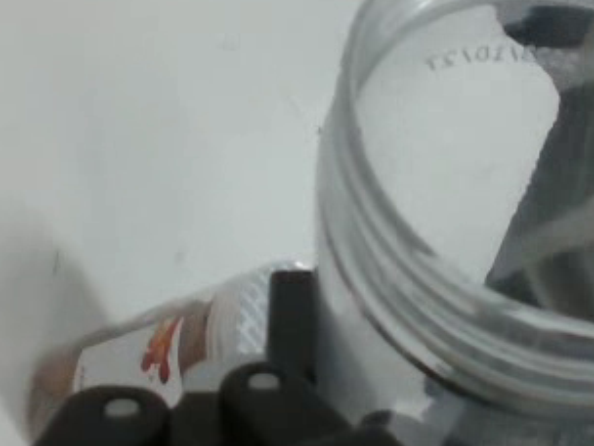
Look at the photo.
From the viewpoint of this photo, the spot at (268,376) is 146 mm away.
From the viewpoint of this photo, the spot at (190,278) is 552 mm away.
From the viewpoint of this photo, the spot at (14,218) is 489 mm away.
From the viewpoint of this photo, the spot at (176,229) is 555 mm away.
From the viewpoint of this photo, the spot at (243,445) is 137 mm away.
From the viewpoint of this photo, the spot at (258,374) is 147 mm away.
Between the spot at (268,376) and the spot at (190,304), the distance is 280 mm.
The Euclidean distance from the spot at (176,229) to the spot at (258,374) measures 412 mm.
